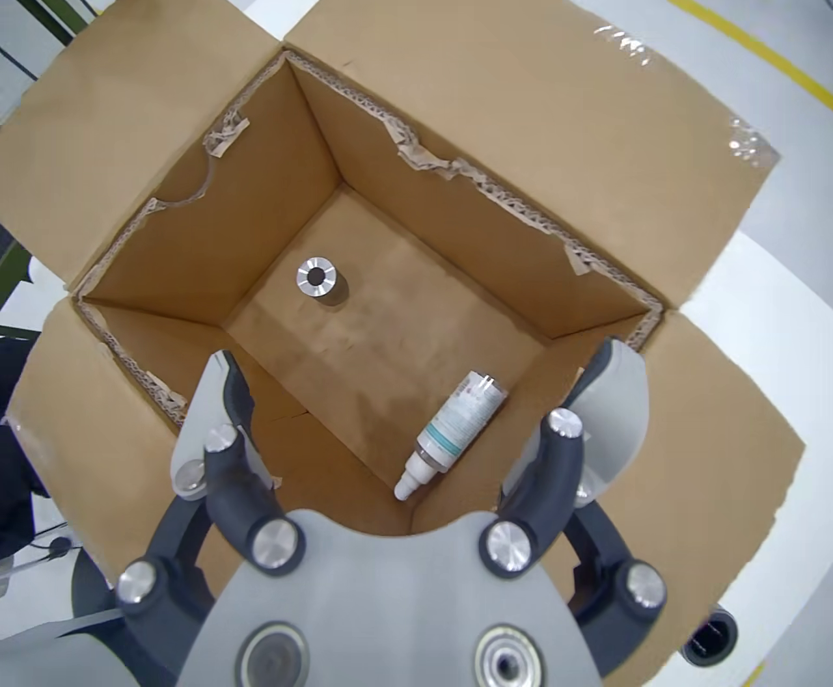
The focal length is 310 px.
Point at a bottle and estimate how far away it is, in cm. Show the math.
Position in the image: (463, 417)
Endpoints: (397, 498), (493, 378)
Size in the image = √((493 - 397)² + (498 - 378)²) = 154 px
True size ≈ 14.7 cm
Depth = focal length · true size / size in the image = 310 · 14.7 / 154 = 29.6 cm
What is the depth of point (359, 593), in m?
0.052
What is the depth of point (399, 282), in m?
0.330
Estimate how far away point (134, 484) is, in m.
0.176
